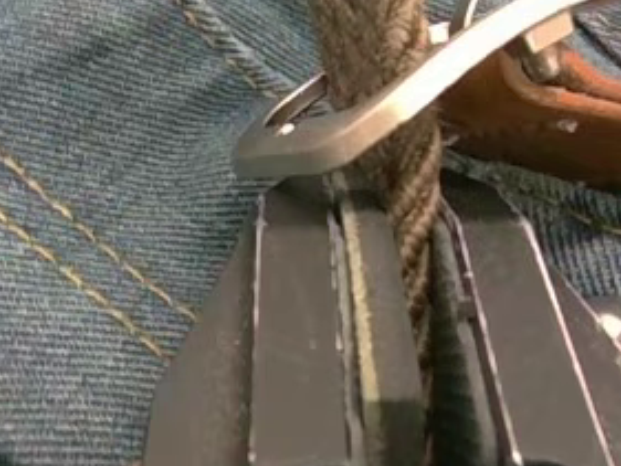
Say the depth of point x=615, y=319. Measure in inches. No need to be exact.
=> 3 inches
Say the depth of point x=487, y=27. Measure in inches. No need to be exact.
=> 3 inches
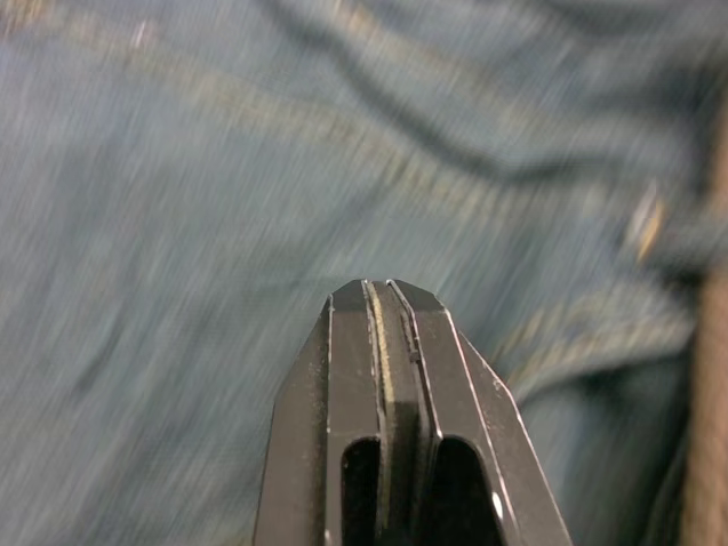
Say the depth of point x=358, y=59. Measure in inches. No need to be exact.
=> 6 inches
Say the depth of point x=608, y=261. Measure in inches. No need to be exact.
=> 4 inches
